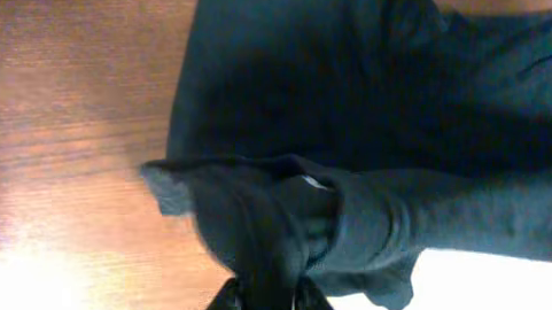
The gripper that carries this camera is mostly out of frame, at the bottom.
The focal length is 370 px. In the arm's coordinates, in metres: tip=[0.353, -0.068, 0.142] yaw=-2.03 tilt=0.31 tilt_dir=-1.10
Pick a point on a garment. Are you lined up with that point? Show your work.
Garment: pixel (395, 128)
Going straight down, the gripper lands at: (226, 168)
Offset right in the image ~ 0.119 m
Offset up in the image ~ 0.026 m
Image right, in the arm's axes = (cos(yaw), sin(yaw)) = (cos(-2.03), sin(-2.03)) = (-0.443, -0.896)
Image up, in the arm's axes = (-sin(yaw), cos(yaw)) = (0.896, -0.443)
Move = offset right * image right + offset up * image up = 0.119 * (-0.443, -0.896) + 0.026 * (0.896, -0.443) = (-0.029, -0.118) m
New position = tip + move = (0.353, -0.068) + (-0.029, -0.118) = (0.324, -0.186) m
Distance to move = sqrt((-0.029)**2 + (-0.118)**2) = 0.122 m
Lined up (within 0.02 m)? 0.122 >= 0.02, so no
